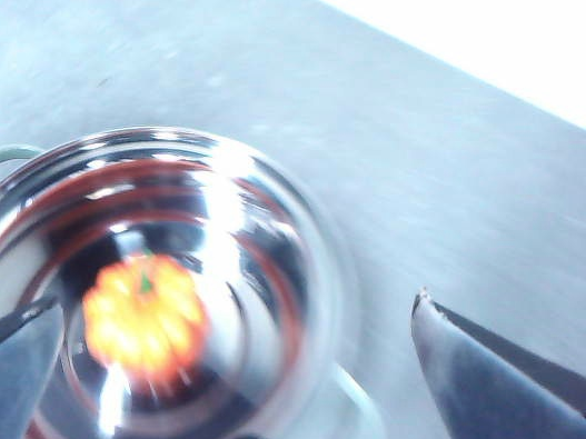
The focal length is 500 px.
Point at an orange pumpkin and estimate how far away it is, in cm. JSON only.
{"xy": [146, 318], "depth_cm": 30.6}
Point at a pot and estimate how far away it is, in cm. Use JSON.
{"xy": [247, 225], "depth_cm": 35.6}
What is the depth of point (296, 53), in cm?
57.7
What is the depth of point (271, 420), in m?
0.265
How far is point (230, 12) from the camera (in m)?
0.607
